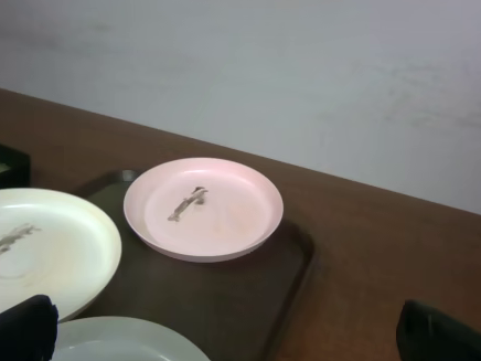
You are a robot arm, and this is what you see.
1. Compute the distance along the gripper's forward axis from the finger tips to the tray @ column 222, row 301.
about 7.3 inches
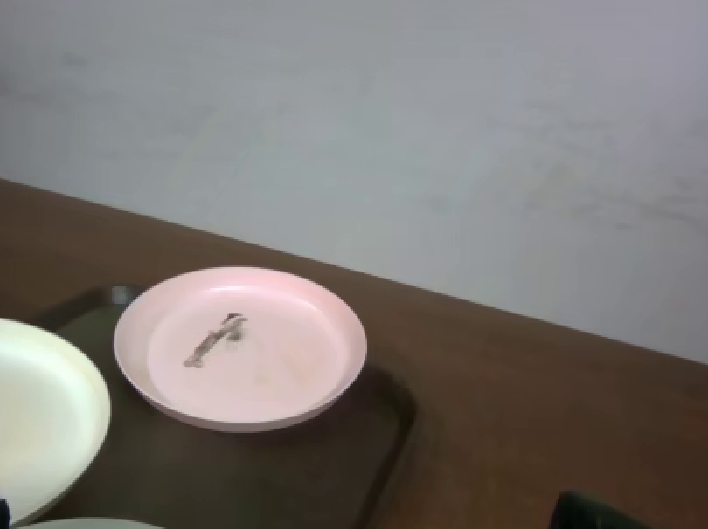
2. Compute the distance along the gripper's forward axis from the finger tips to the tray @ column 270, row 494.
about 7.3 inches
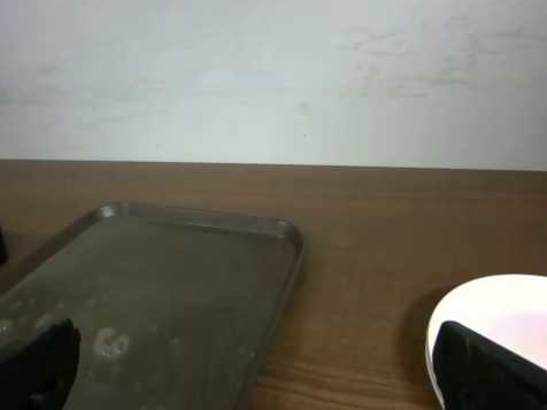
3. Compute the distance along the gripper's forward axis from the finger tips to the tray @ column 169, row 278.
about 9.8 inches
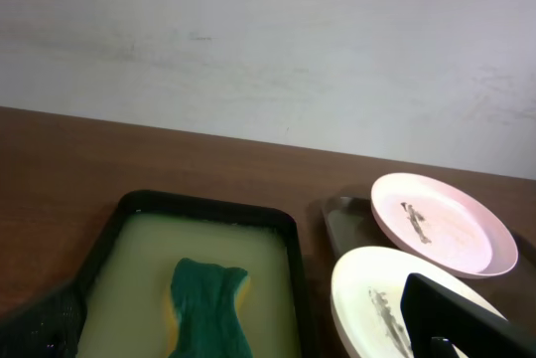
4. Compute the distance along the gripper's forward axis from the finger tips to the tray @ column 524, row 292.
about 8.2 inches
